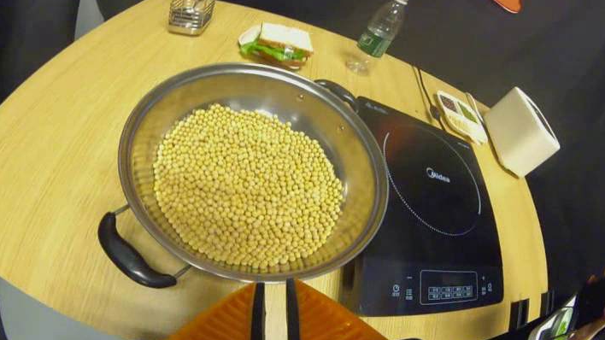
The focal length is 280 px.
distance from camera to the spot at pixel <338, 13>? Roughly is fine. About 62 centimetres
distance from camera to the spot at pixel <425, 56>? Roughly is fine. About 62 centimetres
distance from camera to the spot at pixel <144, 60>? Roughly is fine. About 34 centimetres
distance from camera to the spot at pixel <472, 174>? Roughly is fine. About 37 centimetres
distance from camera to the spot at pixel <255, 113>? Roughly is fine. About 32 centimetres
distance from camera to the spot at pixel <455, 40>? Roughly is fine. About 55 centimetres
